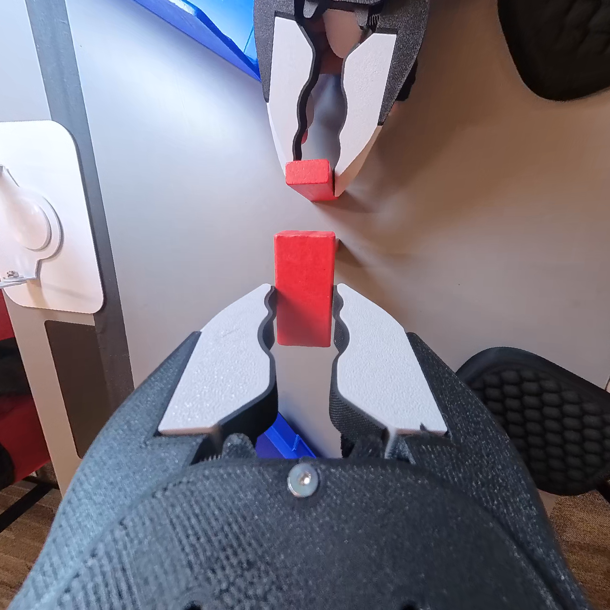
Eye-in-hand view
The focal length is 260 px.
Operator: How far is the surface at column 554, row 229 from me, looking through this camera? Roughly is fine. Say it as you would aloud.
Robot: twenty-three centimetres
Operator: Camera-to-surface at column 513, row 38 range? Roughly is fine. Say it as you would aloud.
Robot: twenty centimetres
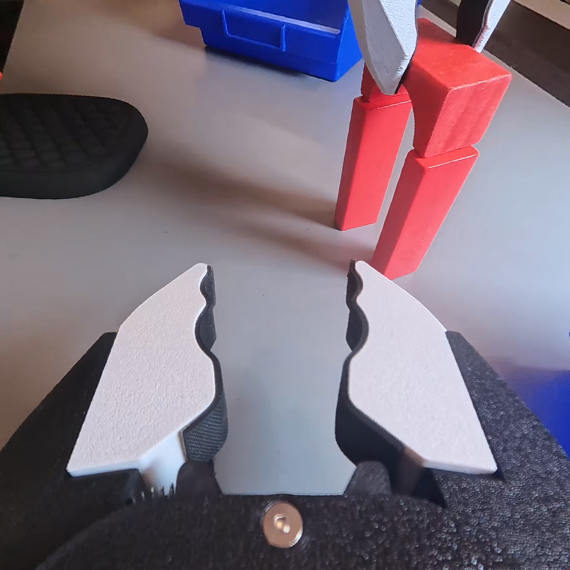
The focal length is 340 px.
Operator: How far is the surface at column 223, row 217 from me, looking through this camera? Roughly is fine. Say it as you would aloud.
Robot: twenty-six centimetres
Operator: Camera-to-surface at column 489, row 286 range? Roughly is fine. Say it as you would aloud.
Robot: twenty-two centimetres
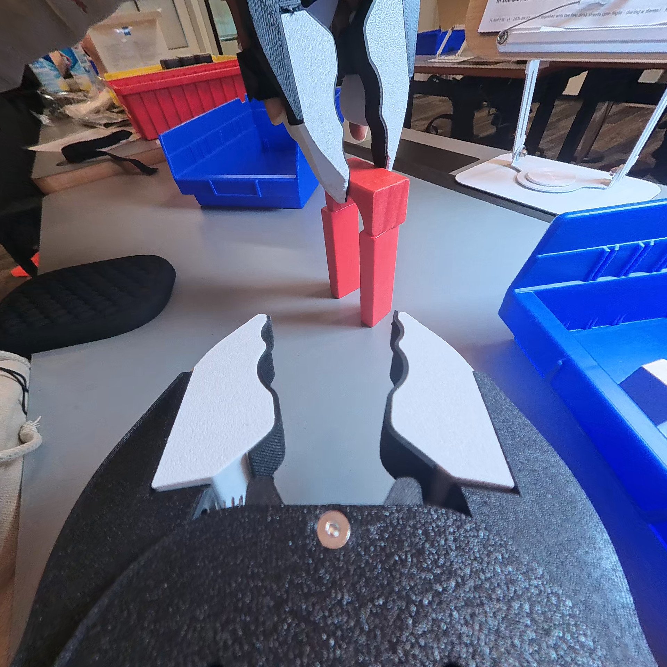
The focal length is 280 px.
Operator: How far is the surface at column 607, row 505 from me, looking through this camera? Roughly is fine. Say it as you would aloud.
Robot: sixteen centimetres
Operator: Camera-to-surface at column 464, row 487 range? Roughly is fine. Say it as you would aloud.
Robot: six centimetres
